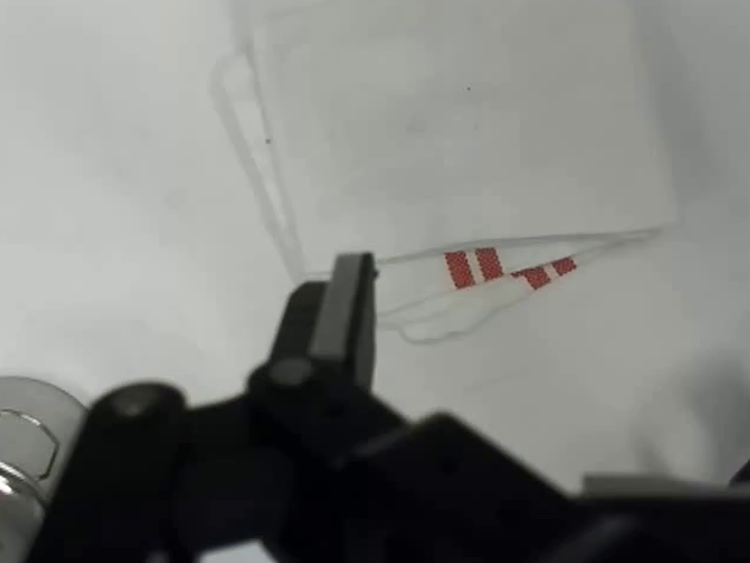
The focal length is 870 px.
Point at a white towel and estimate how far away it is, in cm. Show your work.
Location: (451, 71)
Opposite edges: (270, 136), (643, 64)
Apparent size = √((643 - 270)² + (136 - 64)²) = 380 px
True size ≈ 17.1 cm
Distance from the camera = focal length · true size / apparent size = 870 · 17.1 / 380 = 39.2 cm
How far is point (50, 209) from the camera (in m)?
0.418
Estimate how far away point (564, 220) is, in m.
0.397
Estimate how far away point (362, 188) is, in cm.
40.3
